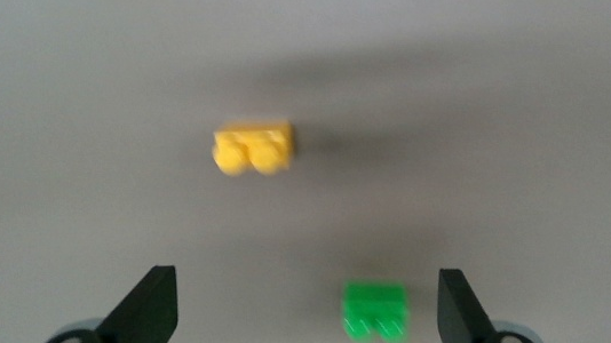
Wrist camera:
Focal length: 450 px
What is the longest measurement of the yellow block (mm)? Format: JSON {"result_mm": 74}
